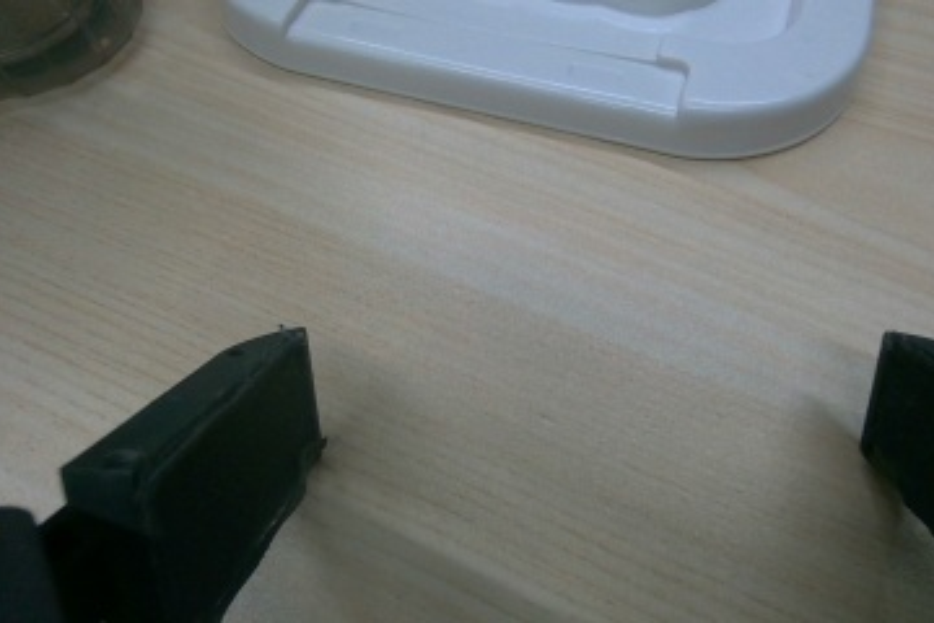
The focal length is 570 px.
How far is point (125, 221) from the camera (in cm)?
11.9
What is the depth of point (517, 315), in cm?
10.8
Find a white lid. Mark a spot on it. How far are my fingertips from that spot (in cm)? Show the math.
Where the fingertips would meet: at (583, 344), depth ≈ 11.2 cm
White lid: at (701, 79), depth ≈ 12.0 cm
Forward = object depth - fingertip depth = 12.0 - 11.2 = 0.8 cm
Right of the fingertips ≈ 2.6 cm
Down from the fingertips ≈ -5.6 cm
Straight-line distance = √(forward² + right² + down²) = √(0.8² + 2.6² + (-5.6)²) = 6.2 cm
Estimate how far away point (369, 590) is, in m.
0.087
